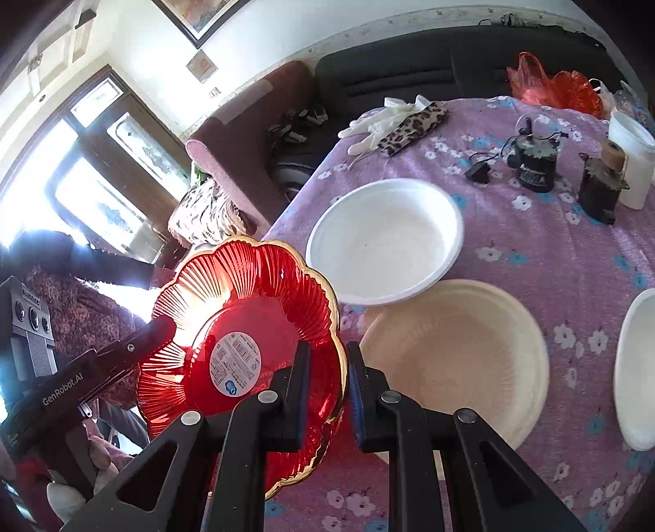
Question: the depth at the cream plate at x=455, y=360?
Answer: about 18.6 centimeters

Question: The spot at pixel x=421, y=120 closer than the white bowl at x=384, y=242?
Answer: no

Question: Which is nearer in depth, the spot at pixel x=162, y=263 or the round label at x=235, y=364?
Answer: the round label at x=235, y=364

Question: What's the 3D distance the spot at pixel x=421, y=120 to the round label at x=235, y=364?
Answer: about 45.4 centimeters

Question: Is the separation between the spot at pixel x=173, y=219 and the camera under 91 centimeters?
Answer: no

